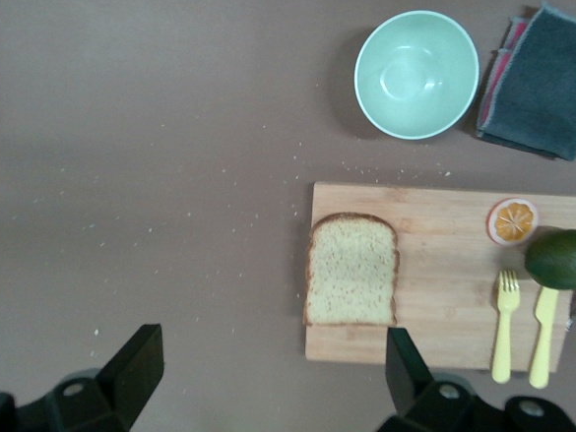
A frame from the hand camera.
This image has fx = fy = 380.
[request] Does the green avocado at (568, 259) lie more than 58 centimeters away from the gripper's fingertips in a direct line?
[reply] no
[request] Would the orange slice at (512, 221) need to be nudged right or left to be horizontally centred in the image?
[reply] left
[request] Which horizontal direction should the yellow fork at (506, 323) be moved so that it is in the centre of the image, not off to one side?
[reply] left
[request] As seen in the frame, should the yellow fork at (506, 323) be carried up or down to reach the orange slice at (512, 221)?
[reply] up
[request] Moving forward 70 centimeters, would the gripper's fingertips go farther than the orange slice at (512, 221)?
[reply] yes
